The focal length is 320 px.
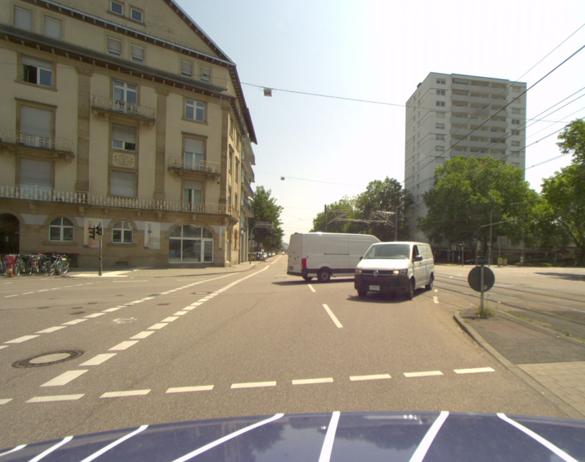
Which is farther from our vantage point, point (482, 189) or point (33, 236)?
point (482, 189)

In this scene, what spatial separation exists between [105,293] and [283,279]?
8662 millimetres

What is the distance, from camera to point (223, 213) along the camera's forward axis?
2971 centimetres

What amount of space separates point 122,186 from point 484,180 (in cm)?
5565

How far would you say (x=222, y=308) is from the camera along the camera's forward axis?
9.78 meters

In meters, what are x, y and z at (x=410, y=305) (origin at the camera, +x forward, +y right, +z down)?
(9.75, 3.84, 2.39)

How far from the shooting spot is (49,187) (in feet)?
83.6

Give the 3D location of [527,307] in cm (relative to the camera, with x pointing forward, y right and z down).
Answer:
(900, 740, 239)

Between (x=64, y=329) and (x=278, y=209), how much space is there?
2114 inches

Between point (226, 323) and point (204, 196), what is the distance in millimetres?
23309

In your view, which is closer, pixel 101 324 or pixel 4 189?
pixel 101 324

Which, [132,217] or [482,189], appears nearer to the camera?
[132,217]

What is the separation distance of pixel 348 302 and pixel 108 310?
23.1 feet

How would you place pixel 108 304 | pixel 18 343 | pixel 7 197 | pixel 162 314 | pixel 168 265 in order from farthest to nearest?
pixel 168 265 → pixel 7 197 → pixel 108 304 → pixel 162 314 → pixel 18 343

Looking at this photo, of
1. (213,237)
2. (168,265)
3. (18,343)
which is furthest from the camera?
(213,237)

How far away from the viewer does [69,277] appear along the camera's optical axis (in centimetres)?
2070

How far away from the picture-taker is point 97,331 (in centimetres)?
734

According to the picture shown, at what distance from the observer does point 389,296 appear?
1199 cm

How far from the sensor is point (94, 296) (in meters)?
12.8

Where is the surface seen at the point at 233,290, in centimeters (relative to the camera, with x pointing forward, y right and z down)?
(1424, -244, 260)

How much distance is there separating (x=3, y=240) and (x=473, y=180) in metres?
64.2

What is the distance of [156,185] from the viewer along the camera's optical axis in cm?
2812

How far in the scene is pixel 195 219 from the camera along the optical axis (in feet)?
93.3
